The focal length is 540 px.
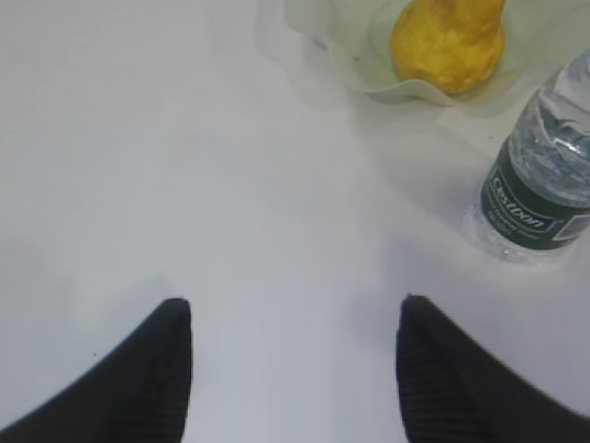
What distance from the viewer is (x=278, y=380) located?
311mm

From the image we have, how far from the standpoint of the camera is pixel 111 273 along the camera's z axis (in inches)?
13.56

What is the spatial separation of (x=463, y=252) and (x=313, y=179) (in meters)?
0.106

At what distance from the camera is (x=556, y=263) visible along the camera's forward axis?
0.332 m

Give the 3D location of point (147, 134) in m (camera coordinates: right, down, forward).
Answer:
(-0.107, -0.063, 0.389)

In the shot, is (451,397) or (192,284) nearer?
(451,397)

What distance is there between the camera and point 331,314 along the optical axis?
32.6 cm

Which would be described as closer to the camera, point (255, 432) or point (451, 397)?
point (451, 397)

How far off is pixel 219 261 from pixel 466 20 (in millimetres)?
213

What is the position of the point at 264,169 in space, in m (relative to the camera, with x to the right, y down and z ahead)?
(-0.021, -0.036, 0.371)

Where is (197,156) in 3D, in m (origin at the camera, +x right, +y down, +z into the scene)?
(-0.069, -0.046, 0.378)

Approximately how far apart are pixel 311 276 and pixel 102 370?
0.831ft

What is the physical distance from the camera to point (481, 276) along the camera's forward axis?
1.086ft

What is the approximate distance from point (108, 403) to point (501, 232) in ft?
0.893

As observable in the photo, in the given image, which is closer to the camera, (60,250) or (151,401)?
(151,401)

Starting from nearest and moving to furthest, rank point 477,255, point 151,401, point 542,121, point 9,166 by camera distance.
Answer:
1. point 151,401
2. point 542,121
3. point 477,255
4. point 9,166

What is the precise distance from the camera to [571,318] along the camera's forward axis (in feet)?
1.044

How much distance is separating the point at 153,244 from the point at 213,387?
0.100 m

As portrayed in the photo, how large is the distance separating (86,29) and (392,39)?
0.822ft

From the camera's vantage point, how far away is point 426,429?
0.103 meters

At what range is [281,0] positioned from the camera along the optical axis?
1.441 ft

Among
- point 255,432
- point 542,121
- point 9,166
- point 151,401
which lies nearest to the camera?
point 151,401

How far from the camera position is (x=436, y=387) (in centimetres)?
9.7
